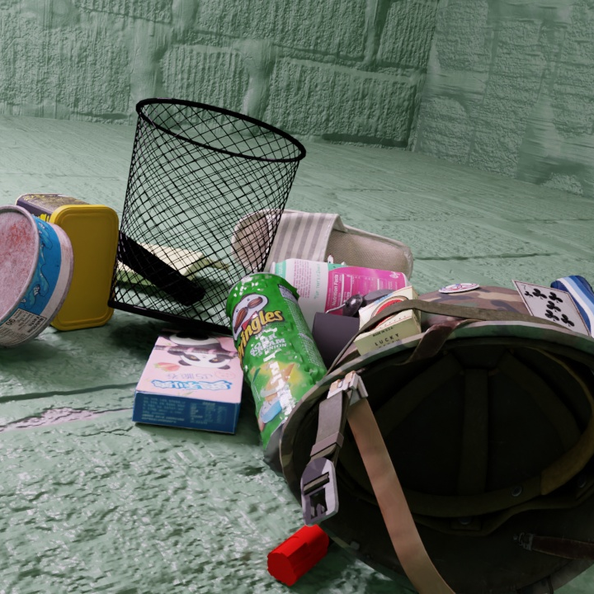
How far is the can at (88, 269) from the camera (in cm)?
81.8
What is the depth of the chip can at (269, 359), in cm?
65.0
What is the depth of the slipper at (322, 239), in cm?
109.4
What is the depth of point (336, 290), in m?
0.852
